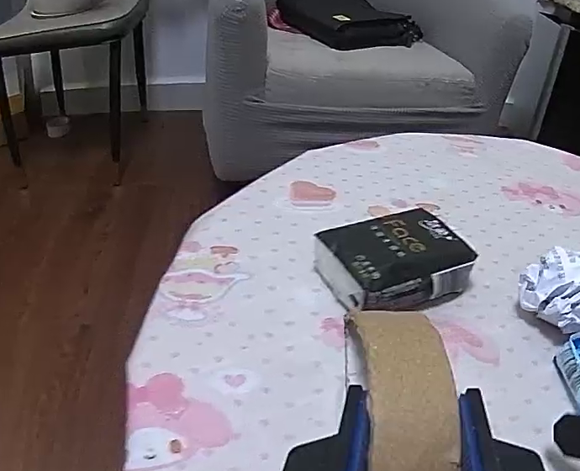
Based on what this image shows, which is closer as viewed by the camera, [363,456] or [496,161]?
[363,456]

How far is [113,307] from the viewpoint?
0.968m

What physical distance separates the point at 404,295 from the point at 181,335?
0.357 ft

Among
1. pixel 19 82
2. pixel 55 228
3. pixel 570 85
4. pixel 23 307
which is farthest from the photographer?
pixel 19 82

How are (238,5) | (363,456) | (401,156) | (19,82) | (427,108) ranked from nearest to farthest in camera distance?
(363,456) < (401,156) < (238,5) < (427,108) < (19,82)

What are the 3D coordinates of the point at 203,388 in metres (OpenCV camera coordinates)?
(-0.039, 0.064, 0.215)

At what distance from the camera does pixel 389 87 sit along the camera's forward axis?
1040 millimetres

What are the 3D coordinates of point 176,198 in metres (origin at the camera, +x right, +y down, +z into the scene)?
(-0.286, -0.094, 1.268)

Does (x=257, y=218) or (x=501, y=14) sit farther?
(x=501, y=14)

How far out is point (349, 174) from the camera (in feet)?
1.190

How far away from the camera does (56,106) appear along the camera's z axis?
1615 mm

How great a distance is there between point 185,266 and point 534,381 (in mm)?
190

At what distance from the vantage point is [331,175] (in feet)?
1.184

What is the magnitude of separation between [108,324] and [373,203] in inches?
29.41

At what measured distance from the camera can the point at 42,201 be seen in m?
1.257

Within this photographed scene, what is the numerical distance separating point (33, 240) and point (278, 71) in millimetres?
685

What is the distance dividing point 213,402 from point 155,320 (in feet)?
0.188

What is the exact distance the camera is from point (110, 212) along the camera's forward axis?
1.218 m

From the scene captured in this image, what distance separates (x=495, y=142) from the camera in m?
0.425

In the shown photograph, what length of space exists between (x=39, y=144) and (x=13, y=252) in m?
0.546

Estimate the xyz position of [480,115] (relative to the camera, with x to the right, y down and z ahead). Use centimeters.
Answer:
(42.8, -28.3, 111.2)

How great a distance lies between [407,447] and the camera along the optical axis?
101 millimetres
